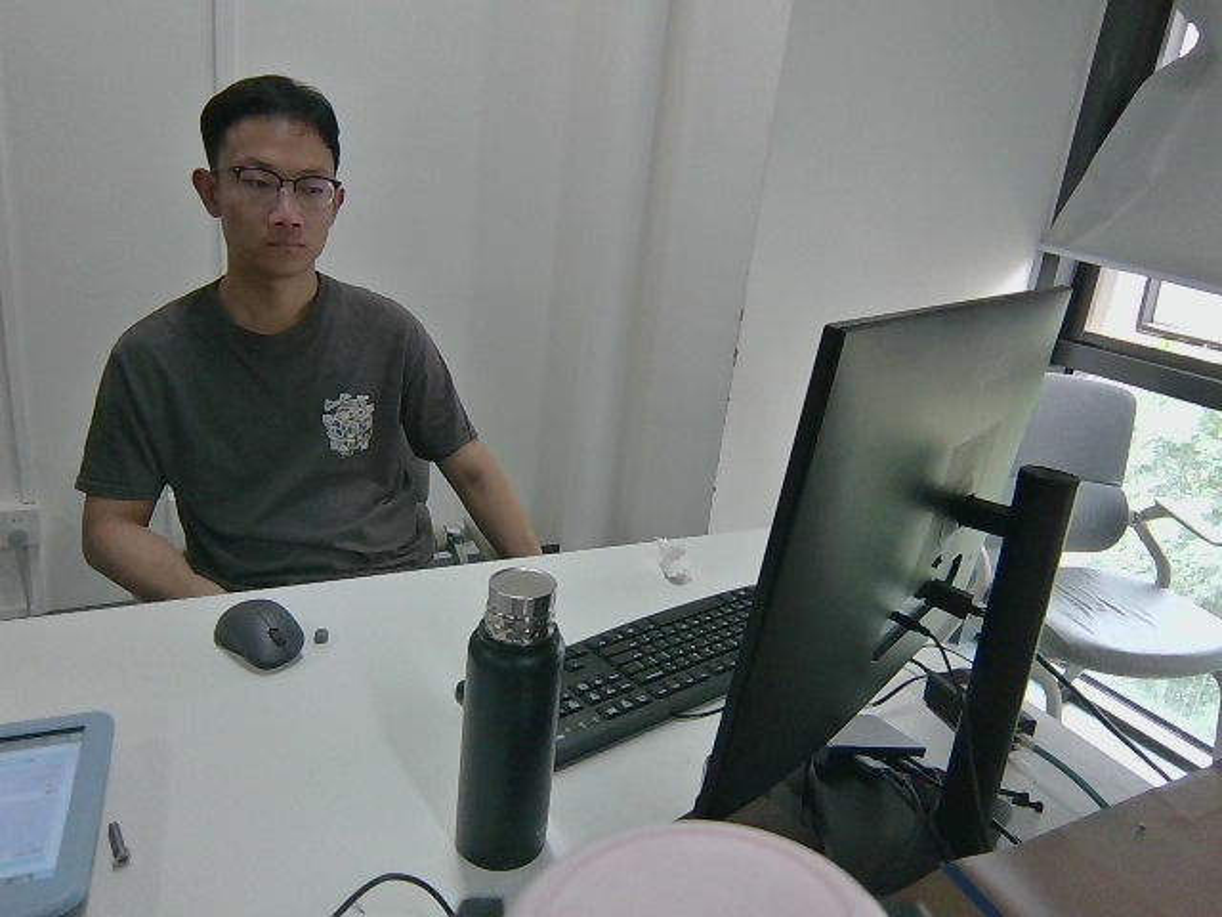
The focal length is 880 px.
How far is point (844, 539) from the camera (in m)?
0.524
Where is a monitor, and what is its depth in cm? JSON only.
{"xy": [919, 405], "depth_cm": 54.4}
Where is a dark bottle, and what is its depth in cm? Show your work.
Location: (516, 648)
Opposite edges: (495, 869), (522, 568)
Size in pixels = sqrt((522 - 495)**2 + (869 - 568)**2) = 302 px
True size ~ 23.1 cm
Depth = focal length * true size / size in pixels = 880 * 23.1 / 302 = 67.3 cm
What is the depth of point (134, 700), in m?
0.804
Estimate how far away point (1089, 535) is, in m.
2.092
